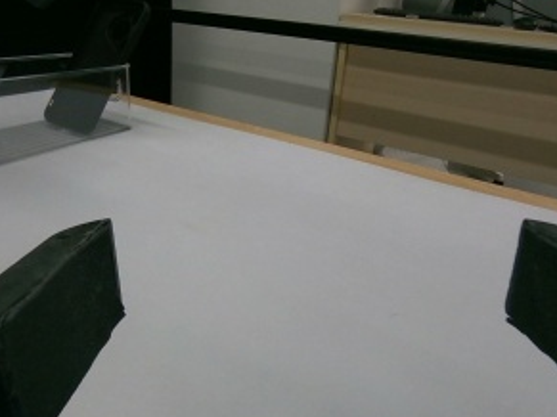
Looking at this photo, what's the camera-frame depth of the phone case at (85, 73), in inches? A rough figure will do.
16 in.
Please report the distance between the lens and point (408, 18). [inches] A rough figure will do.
Looks like 56 in.
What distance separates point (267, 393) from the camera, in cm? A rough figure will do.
18 cm, roughly.
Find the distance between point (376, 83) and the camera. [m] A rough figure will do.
1.43 m.
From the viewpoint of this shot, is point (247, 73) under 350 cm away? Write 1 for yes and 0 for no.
1
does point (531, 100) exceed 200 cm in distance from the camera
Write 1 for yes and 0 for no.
0
